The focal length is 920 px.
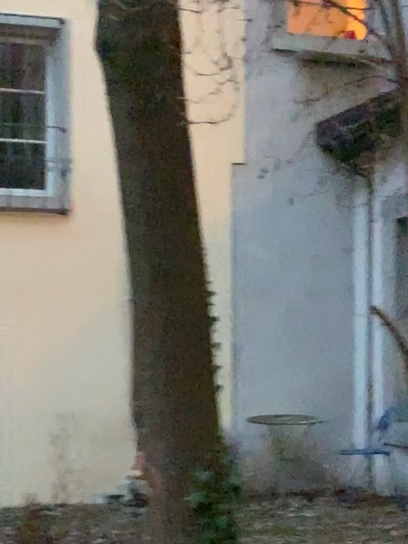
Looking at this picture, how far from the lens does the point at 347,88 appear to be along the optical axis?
3.97 m

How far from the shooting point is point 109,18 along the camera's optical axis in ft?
11.4

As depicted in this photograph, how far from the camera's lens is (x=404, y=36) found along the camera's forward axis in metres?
3.69

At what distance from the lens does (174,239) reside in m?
3.74

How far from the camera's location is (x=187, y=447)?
3641 millimetres

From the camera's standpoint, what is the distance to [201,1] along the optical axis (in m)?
3.64

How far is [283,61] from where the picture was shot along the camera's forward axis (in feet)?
12.4

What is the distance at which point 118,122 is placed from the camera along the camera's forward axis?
377cm

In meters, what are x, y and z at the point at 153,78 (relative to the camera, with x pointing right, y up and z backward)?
(-0.20, 0.75, -3.67)

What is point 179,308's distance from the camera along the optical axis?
12.2ft
